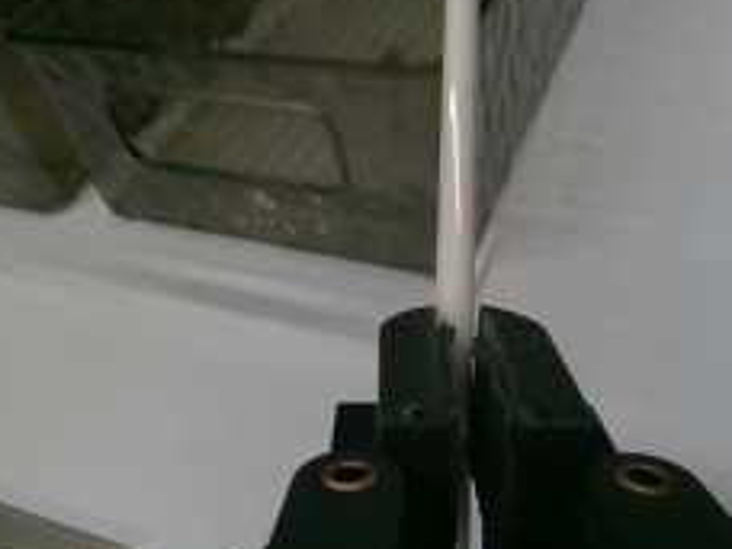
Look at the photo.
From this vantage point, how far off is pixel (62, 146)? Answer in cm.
Depth: 28.6 cm.
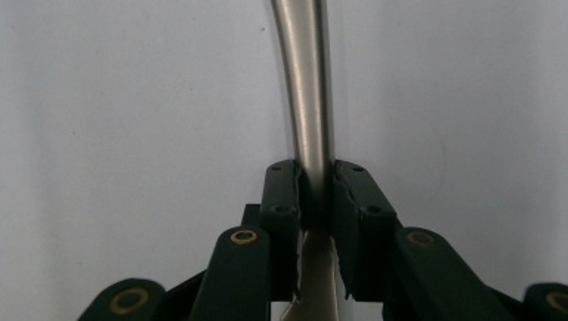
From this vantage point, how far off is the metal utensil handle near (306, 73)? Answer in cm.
Depth: 8.5 cm.
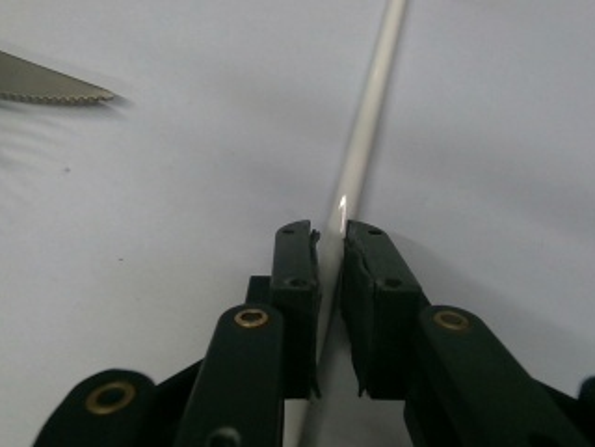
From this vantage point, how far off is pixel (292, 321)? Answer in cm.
Depth: 7.2 cm.
